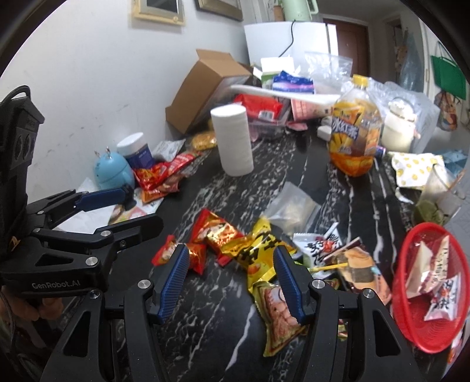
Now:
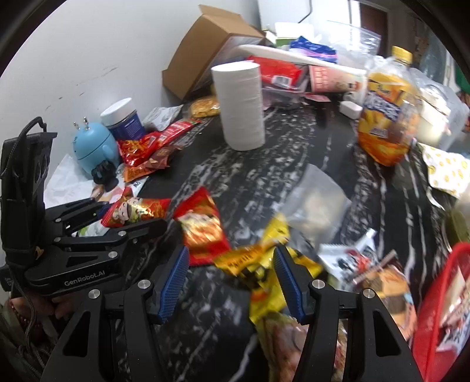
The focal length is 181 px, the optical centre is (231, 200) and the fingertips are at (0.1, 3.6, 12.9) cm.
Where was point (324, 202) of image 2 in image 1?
[297, 206]
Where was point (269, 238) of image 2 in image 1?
[257, 230]
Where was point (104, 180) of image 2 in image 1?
[123, 201]
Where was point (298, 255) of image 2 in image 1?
[278, 241]
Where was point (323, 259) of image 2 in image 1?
[296, 243]
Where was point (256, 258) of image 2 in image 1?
[249, 244]
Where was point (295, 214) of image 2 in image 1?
[275, 215]
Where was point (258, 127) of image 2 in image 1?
[248, 157]
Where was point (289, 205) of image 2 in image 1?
[270, 209]
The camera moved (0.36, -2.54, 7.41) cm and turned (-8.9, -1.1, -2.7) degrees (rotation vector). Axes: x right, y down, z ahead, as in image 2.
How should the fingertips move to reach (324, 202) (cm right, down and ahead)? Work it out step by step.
In image 1: (297, 206)
Lens distortion: too large to triangulate
Estimated depth ≈ 15.4 cm
Right of the camera ≈ 8.7 cm
Down from the camera ≈ 0.1 cm
Offset = (right, down, depth) - fingertips = (8.7, 0.1, 15.4) - (0.1, 3.6, 12.9) = (8.6, -3.5, 2.5) cm
Would closing now pinch that exact spot? no
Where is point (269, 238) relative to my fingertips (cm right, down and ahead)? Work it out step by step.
In image 1: (257, 230)
Lens distortion: small
Without the rotation = (257, 230) rotated by (8.9, 1.1, 2.7) degrees = (259, 203)
Disparity in y = 203 - 238 = -35 px
Pixels from centre = 203 - 200 = 3 px
Depth = (focal length * move down - pixels from centre * move ahead) / disparity = (181 * (-2.54) - 3 * 7.41) / (-35) = (-459.74 - 22.23) / (-35) = -481.97 / (-35) = 13.8 cm
Right of the camera = (x - centre x) * depth / focal length = (269 - 231) * 13.8 / 181 = 2.9 cm
Down from the camera = (y - centre y) * depth / focal length = (238 - 200) * 13.8 / 181 = 2.9 cm
Offset = (right, down, depth) - fingertips = (2.9, 2.9, 13.8) - (0.1, 3.6, 12.9) = (2.8, -0.7, 0.9) cm
Would closing now pinch that exact spot? maybe
